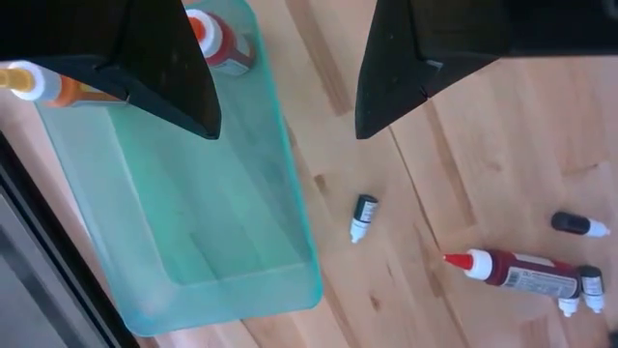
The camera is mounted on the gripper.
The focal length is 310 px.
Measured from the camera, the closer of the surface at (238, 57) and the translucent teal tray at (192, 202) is the surface at (238, 57).
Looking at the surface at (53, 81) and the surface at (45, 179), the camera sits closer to the surface at (53, 81).
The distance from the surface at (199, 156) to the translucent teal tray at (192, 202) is 5.0 centimeters.
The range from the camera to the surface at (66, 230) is 34.4 centimeters.
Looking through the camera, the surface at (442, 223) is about 31.8 centimeters away.
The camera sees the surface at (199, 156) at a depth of 31.6 centimeters.
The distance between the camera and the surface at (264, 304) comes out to 29.5 centimeters.
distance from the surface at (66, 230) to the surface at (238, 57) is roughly 28.2 centimeters
